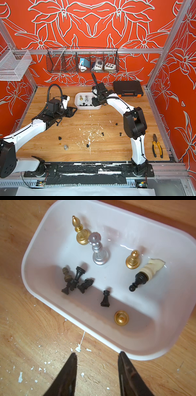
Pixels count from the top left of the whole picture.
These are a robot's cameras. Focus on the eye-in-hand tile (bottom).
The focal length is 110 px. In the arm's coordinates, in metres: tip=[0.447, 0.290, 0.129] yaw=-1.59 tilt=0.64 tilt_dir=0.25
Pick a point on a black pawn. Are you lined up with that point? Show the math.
Black pawn: at (138, 281)
Going straight down, the gripper lands at: (106, 343)
Gap right in the image ≈ 0.050 m
Gap up in the image ≈ 0.087 m
Image right, in the arm's axes = (cos(yaw), sin(yaw)) = (cos(-1.59), sin(-1.59)) = (-0.019, -1.000)
Image up, in the arm's axes = (-sin(yaw), cos(yaw)) = (1.000, -0.019)
Move = gap right × image right + gap up × image up = 0.050 × (-0.019, -1.000) + 0.087 × (1.000, -0.019) = (0.086, -0.052) m
Goal = tip + move = (0.447, 0.290) + (0.086, -0.052) = (0.533, 0.238) m
Length of the move = √(0.086² + (-0.052)²) = 0.100 m
Lined up (within 0.02 m)? 0.100 ≥ 0.02, so no
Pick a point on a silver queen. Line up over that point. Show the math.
Silver queen: at (98, 249)
Going straight down, the gripper lands at: (106, 343)
Gap right in the image ≈ -0.015 m
Gap up in the image ≈ 0.131 m
Image right, in the arm's axes = (cos(yaw), sin(yaw)) = (cos(-1.59), sin(-1.59)) = (-0.019, -1.000)
Image up, in the arm's axes = (-sin(yaw), cos(yaw)) = (1.000, -0.019)
Move = gap right × image right + gap up × image up = -0.015 × (-0.019, -1.000) + 0.131 × (1.000, -0.019) = (0.131, 0.013) m
Goal = tip + move = (0.447, 0.290) + (0.131, 0.013) = (0.578, 0.303) m
Length of the move = √(0.131² + 0.013²) = 0.132 m
Lined up before moving (within 0.02 m)? 0.132 ≥ 0.02, so no
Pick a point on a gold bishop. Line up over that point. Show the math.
Gold bishop: at (79, 230)
Going straight down, the gripper lands at: (106, 343)
Gap right in the image ≈ -0.052 m
Gap up in the image ≈ 0.176 m
Image right, in the arm's axes = (cos(yaw), sin(yaw)) = (cos(-1.59), sin(-1.59)) = (-0.019, -1.000)
Image up, in the arm's axes = (-sin(yaw), cos(yaw)) = (1.000, -0.019)
Move = gap right × image right + gap up × image up = -0.052 × (-0.019, -1.000) + 0.176 × (1.000, -0.019) = (0.177, 0.049) m
Goal = tip + move = (0.447, 0.290) + (0.177, 0.049) = (0.624, 0.339) m
Length of the move = √(0.177² + 0.049²) = 0.184 m
Lined up before moving (within 0.02 m)? 0.184 ≥ 0.02, so no
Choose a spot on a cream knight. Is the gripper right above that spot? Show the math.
Cream knight: at (152, 268)
Going straight down, the gripper lands at: (106, 343)
Gap right in the image ≈ 0.074 m
Gap up in the image ≈ 0.106 m
Image right, in the arm's axes = (cos(yaw), sin(yaw)) = (cos(-1.59), sin(-1.59)) = (-0.019, -1.000)
Image up, in the arm's axes = (-sin(yaw), cos(yaw)) = (1.000, -0.019)
Move = gap right × image right + gap up × image up = 0.074 × (-0.019, -1.000) + 0.106 × (1.000, -0.019) = (0.105, -0.076) m
Goal = tip + move = (0.447, 0.290) + (0.105, -0.076) = (0.552, 0.214) m
Length of the move = √(0.105² + (-0.076)²) = 0.130 m
Lined up (within 0.02 m)? 0.130 ≥ 0.02, so no
